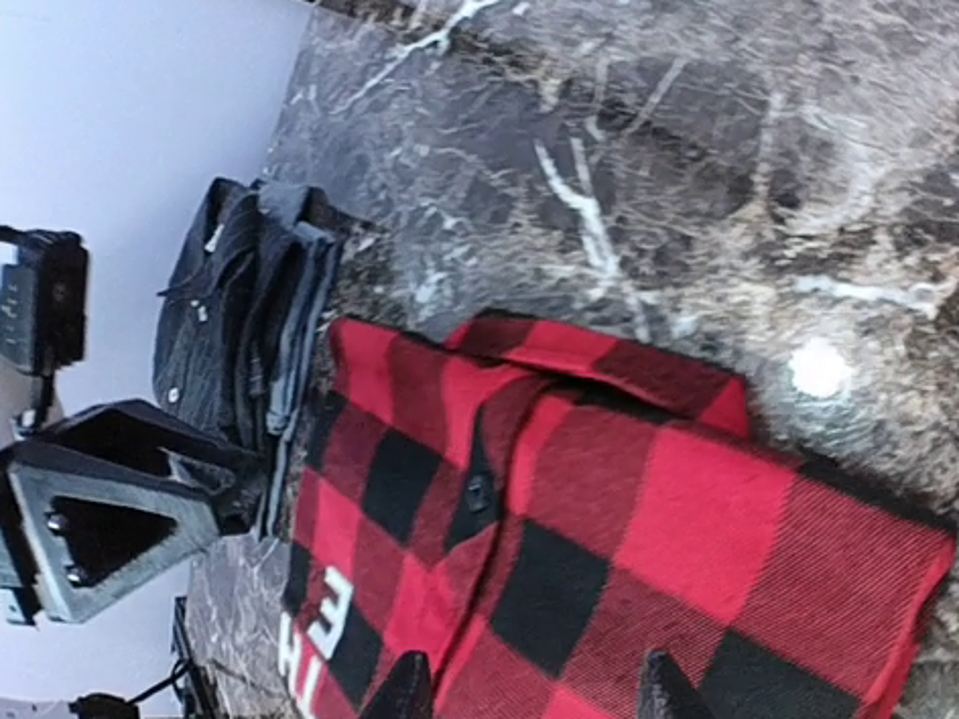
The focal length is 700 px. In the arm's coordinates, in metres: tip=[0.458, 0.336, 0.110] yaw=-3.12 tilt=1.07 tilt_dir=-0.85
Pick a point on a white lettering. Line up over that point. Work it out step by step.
White lettering: pixel (328, 630)
Where the gripper would land: (785, 619)
Offset right in the image: about -0.215 m
Offset up in the image: about -0.027 m
Image right, in the arm's axes = (cos(yaw), sin(yaw)) = (cos(-3.12), sin(-3.12)) = (-1.000, -0.022)
Image up, in the arm's axes = (-sin(yaw), cos(yaw)) = (0.022, -1.000)
Move = offset right * image right + offset up * image up = -0.215 * (-1.000, -0.022) + (-0.027) * (0.022, -1.000) = (0.214, 0.032) m
New position = tip + move = (0.458, 0.336) + (0.214, 0.032) = (0.672, 0.368) m
Length of the move = sqrt(0.214^2 + 0.032^2) = 0.216 m
Already lined up (within 0.02 m)? 0.216 >= 0.02, so no
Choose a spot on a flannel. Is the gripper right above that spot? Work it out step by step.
Flannel: pixel (543, 502)
Where the gripper would land: (785, 619)
Offset right in the image: about -0.076 m
Offset up in the image: about 0.030 m
Image right, in the arm's axes = (cos(yaw), sin(yaw)) = (cos(-3.12), sin(-3.12)) = (-1.000, -0.022)
Image up, in the arm's axes = (-sin(yaw), cos(yaw)) = (0.022, -1.000)
Move = offset right * image right + offset up * image up = -0.076 * (-1.000, -0.022) + 0.030 * (0.022, -1.000) = (0.077, -0.028) m
New position = tip + move = (0.458, 0.336) + (0.077, -0.028) = (0.535, 0.308) m
Length of the move = sqrt(0.077^2 + (-0.028)^2) = 0.082 m
Lined up (within 0.02 m)? 0.082 >= 0.02, so no
